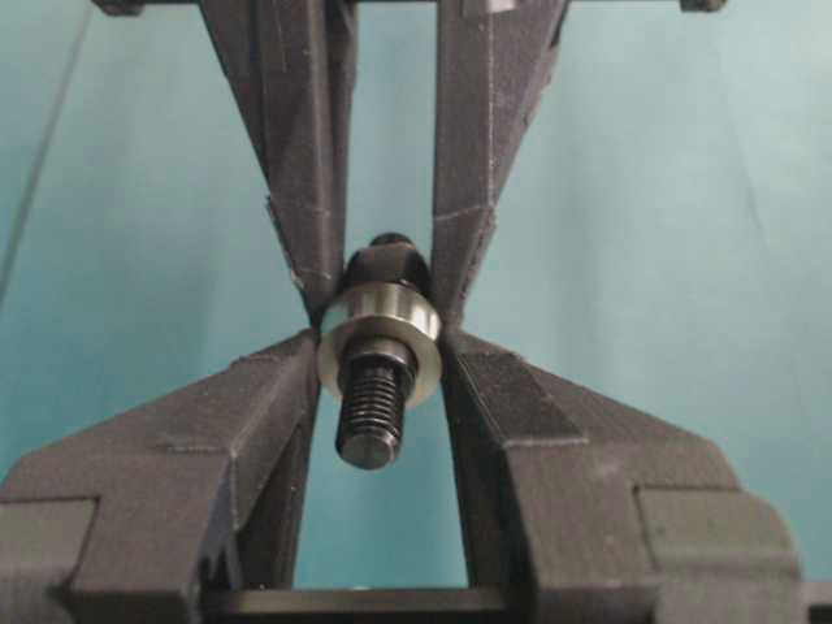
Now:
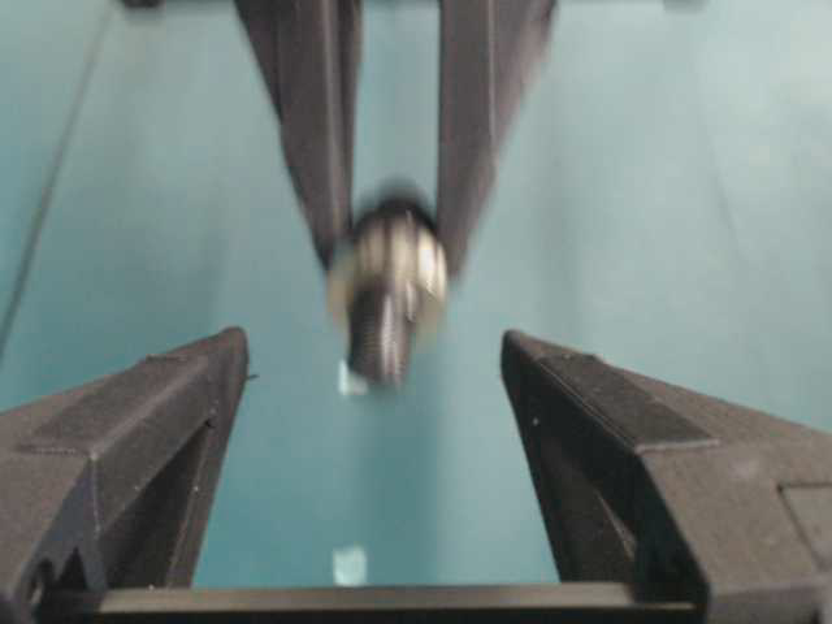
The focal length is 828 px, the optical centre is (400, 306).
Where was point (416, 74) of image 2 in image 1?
[416, 86]
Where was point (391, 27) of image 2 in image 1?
[390, 35]
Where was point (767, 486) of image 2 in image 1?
on the gripper
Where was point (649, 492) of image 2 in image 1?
on the gripper
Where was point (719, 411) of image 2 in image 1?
on the gripper
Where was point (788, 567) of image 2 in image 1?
on the gripper
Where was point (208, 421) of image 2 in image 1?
on the gripper
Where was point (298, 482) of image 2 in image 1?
hidden
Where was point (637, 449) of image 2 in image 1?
on the gripper
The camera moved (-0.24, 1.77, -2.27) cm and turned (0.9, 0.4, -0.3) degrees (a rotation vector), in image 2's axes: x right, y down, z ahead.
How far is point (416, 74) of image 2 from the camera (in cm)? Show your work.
Same point in image 1: (416, 86)
Lens distortion: small
Corrected for the turn = (416, 86) rotated by (-0.9, -0.4, 0.3) degrees = (411, 100)
Shift in y = 100 - 74 = 26 px
Pixels from centre = 100 - 306 = -206 px
Depth = (focal length * move down - pixels from centre * move ahead) / shift = (828 * 1.77 - (-206) * (-2.27)) / 26 = (1465.56 - 467.62) / 26 = 997.94 / 26 = 38.4 cm
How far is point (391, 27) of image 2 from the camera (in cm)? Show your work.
Same point in image 1: (390, 35)
Lens distortion: small
Corrected for the turn = (390, 35) rotated by (-0.9, -0.4, 0.3) degrees = (386, 49)
Shift in y = 49 - 27 = 22 px
Pixels from centre = 49 - 306 = -257 px
Depth = (focal length * move down - pixels from centre * move ahead) / shift = (828 * 1.77 - (-257) * (-2.27)) / 22 = (1465.56 - 583.39) / 22 = 882.17 / 22 = 40.1 cm
